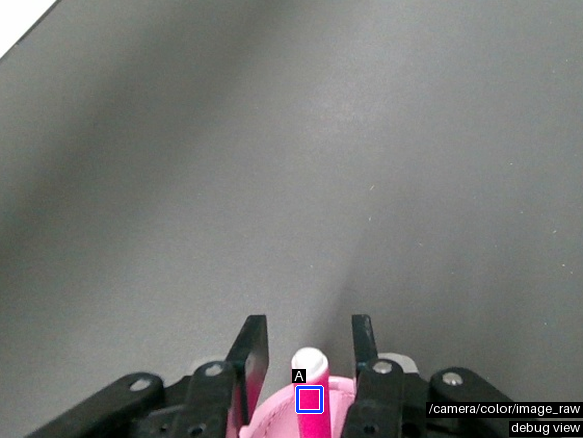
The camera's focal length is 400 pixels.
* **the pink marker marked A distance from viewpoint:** 14 cm
